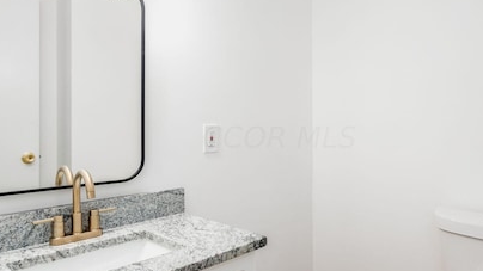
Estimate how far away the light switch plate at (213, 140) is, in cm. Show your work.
Edge pixels: (211, 124), (211, 153)
True span ~ 13.8 cm
Apparent span = 153 - 124 = 29 px
Focal length ~ 360 px
Depth = focal length * true span / apparent span = 360 * 13.8 / 29 = 171.3 cm
